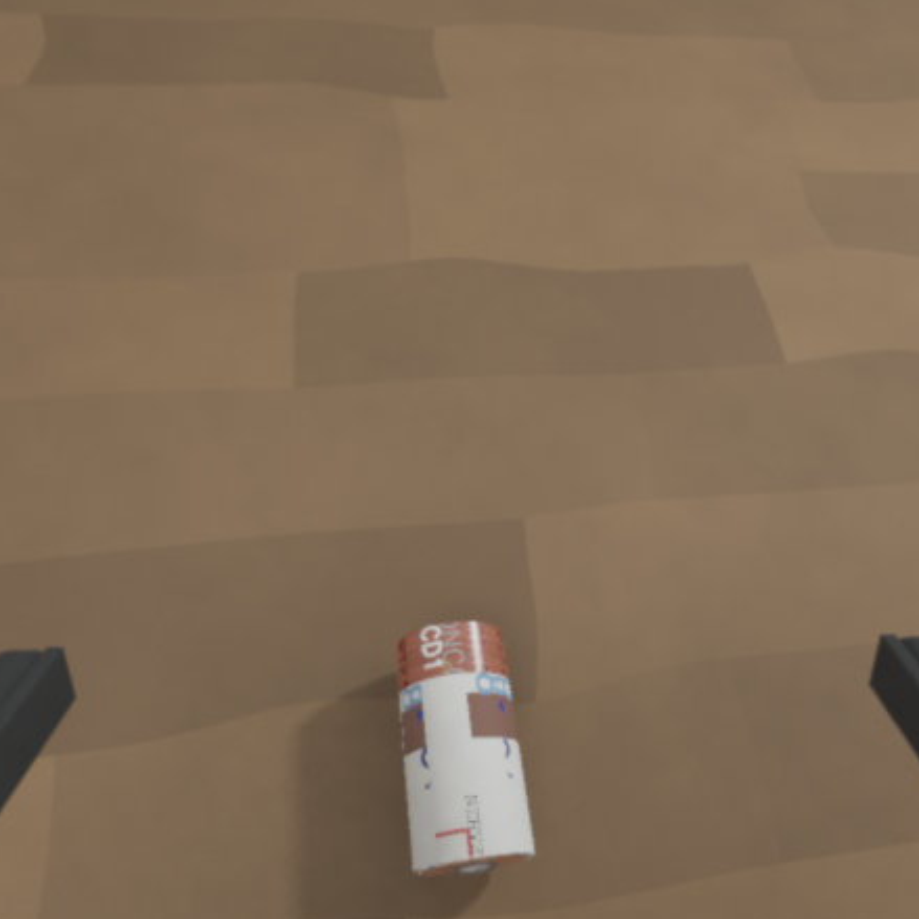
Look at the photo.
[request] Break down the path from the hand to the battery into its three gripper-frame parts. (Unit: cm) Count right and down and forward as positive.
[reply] [-0.4, 5.7, 4.4]
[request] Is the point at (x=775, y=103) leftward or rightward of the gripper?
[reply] right
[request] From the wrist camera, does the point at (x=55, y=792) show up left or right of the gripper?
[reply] left
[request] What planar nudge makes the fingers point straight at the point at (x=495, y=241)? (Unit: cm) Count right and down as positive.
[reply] [0.7, -2.2]
